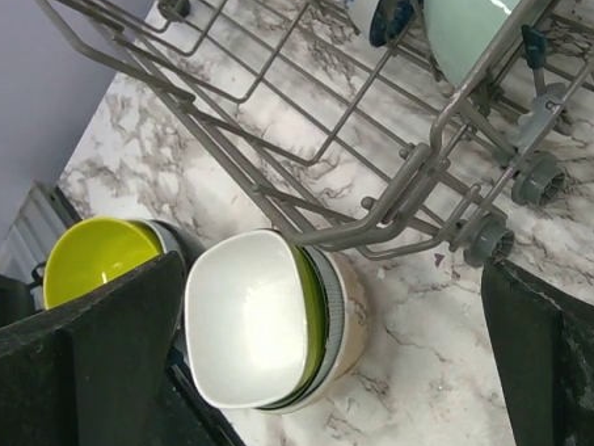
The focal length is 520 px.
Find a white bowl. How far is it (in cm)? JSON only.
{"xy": [247, 339], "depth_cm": 35.2}
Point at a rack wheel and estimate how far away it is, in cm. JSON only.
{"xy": [538, 184], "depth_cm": 29.5}
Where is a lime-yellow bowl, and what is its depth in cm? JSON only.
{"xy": [99, 249], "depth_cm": 42.2}
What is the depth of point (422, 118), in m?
0.386
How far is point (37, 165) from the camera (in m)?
0.693
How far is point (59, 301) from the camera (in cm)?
41.1
